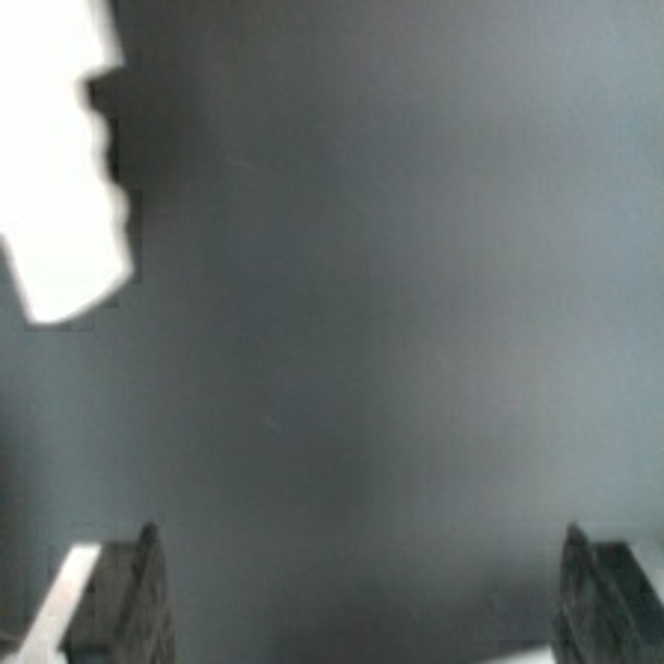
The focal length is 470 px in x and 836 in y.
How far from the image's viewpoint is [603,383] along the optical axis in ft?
0.472

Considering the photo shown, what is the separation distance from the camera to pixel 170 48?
0.116m

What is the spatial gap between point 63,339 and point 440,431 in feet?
0.352

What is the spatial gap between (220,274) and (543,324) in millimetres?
94

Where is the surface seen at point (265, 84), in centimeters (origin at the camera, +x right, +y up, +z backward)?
(-1.8, 3.5, -12.0)

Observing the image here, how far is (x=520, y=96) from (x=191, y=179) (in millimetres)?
88

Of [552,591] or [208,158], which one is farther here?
[552,591]

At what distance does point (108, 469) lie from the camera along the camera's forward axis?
13.5 centimetres

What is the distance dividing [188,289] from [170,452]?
28mm

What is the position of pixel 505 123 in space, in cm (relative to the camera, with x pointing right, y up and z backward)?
(4.6, 3.1, -12.7)

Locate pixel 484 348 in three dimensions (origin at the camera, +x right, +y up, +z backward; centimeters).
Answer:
(4.4, -0.4, -13.8)

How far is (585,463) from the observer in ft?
0.488

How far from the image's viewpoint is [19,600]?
0.457 ft

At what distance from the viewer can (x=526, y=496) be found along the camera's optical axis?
0.149 meters

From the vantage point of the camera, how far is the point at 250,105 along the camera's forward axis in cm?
12.0

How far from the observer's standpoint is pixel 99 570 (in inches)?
2.88

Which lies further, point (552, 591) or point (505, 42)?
point (552, 591)

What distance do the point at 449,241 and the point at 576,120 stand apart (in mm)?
39

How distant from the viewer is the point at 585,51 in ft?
0.411

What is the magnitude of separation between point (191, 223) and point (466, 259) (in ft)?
0.250
